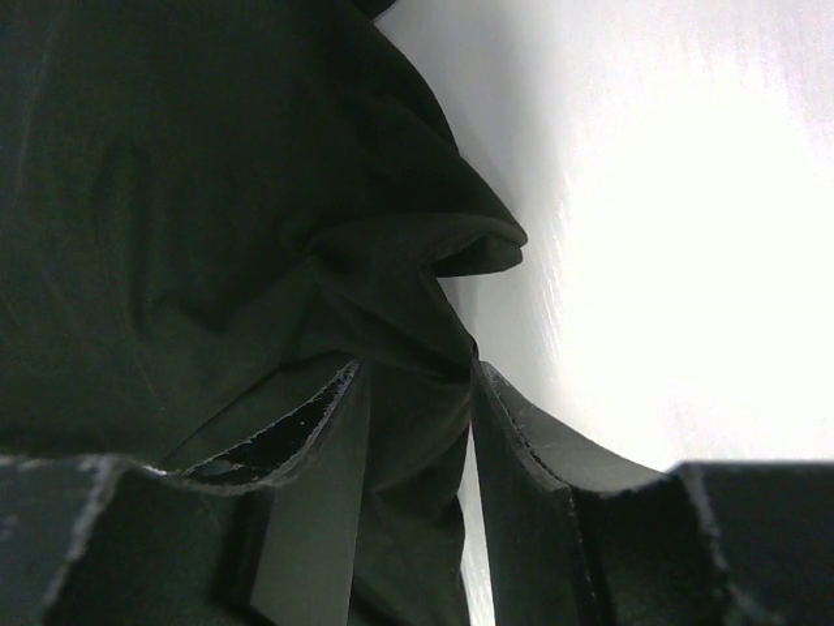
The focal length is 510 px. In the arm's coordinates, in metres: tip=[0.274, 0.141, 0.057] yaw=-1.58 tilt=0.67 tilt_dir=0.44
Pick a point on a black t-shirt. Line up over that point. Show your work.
Black t-shirt: at (196, 196)
Going straight down, the gripper lands at: (446, 328)
Error right in the image ≈ -0.099 m
Error up in the image ≈ 0.045 m
Image right, in the arm's axes = (cos(yaw), sin(yaw)) = (cos(-1.58), sin(-1.58)) = (-0.009, -1.000)
Image up, in the arm's axes = (-sin(yaw), cos(yaw)) = (1.000, -0.009)
Move = error right × image right + error up × image up = -0.099 × (-0.009, -1.000) + 0.045 × (1.000, -0.009) = (0.046, 0.099) m
Target = tip + move = (0.274, 0.141) + (0.046, 0.099) = (0.320, 0.240) m
Length of the move = √(0.046² + 0.099²) = 0.109 m
Lined up to begin with (within 0.02 m)? 0.109 ≥ 0.02, so no
